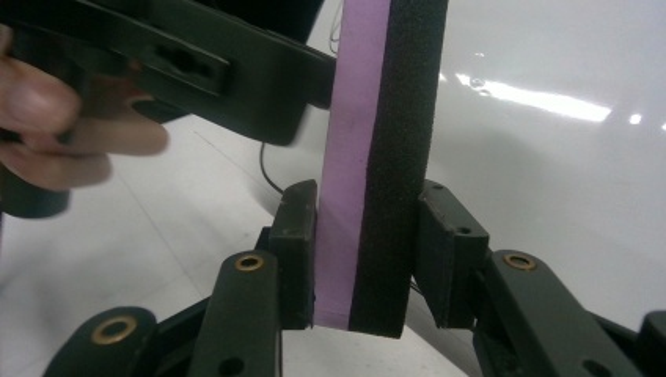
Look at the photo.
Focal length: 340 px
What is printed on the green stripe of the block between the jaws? The stripe is purple, and nothing is printed on it
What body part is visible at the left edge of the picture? A person's hand
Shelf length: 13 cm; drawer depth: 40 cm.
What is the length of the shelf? The shelf is 13 cm long.
How far from the camera would you say the purple whiteboard eraser at x=377, y=157 is in centimeters? No need to be exact. Just the number. 9
Along the viewing direction, how far away is pixel x=22, y=261 in centimeters? No need to be exact. Just the number. 26
Find the real distance, not the image one, between pixel x=473, y=18 and the purple whiteboard eraser at x=377, y=157. (Unit: centimeters) No need to be exact. Just the number. 15
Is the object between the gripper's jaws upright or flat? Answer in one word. Upright
What's the range from the camera to pixel x=603, y=183 in centimeters? No need to be exact. Just the number. 14
